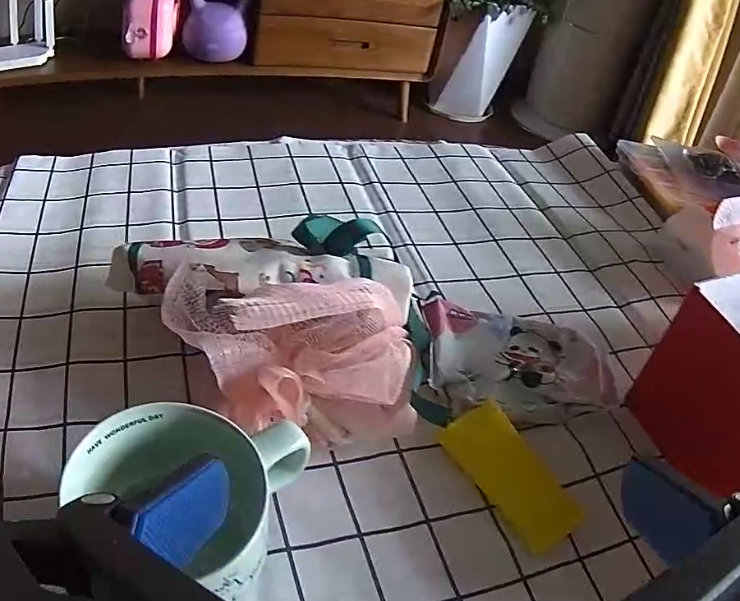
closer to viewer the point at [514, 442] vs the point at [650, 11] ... point at [514, 442]
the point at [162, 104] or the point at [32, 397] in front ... point at [32, 397]
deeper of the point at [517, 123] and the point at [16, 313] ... point at [517, 123]
